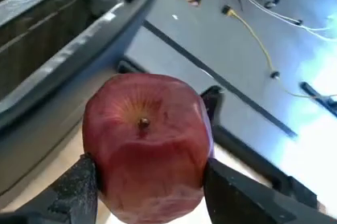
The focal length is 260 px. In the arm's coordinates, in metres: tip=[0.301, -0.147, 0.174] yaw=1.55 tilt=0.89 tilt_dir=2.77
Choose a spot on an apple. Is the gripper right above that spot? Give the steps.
Apple: pixel (146, 149)
Where the gripper would land: (160, 172)
Gap right in the picture ≈ -0.014 m
Gap up in the picture ≈ 0.003 m
Picture right, in the arm's axes = (cos(yaw), sin(yaw)) = (cos(1.55), sin(1.55)) = (0.021, 1.000)
Picture up, in the arm's axes = (-sin(yaw), cos(yaw)) = (-1.000, 0.021)
Move = gap right × picture right + gap up × picture up = -0.014 × (0.021, 1.000) + 0.003 × (-1.000, 0.021) = (-0.003, -0.014) m
Target = tip + move = (0.301, -0.147) + (-0.003, -0.014) = (0.298, -0.161) m
Length of the move = √((-0.003)² + (-0.014)²) = 0.014 m
Lined up (within 0.02 m)? 0.014 < 0.02, so yes
